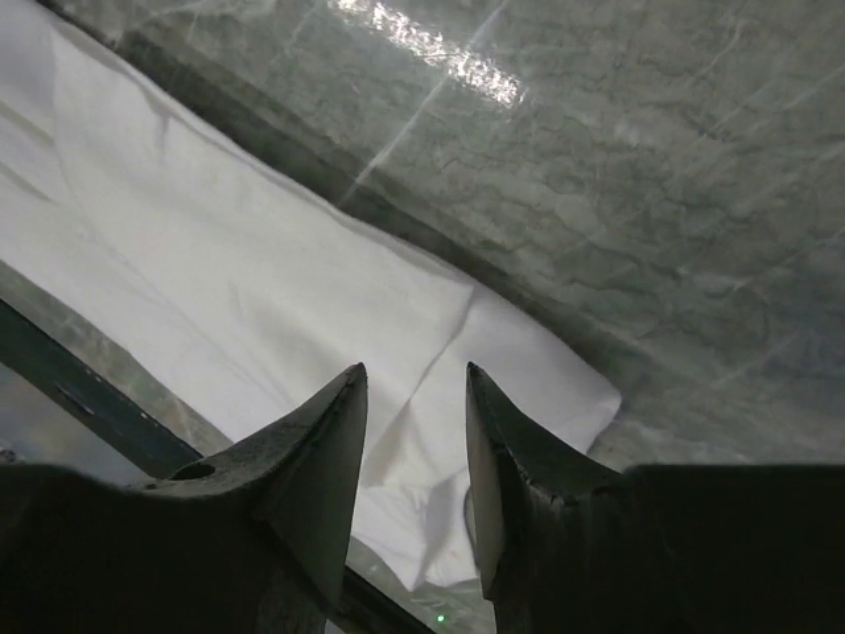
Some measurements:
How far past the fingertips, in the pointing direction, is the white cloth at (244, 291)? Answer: 7.0 cm
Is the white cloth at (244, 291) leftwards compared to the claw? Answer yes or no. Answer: yes
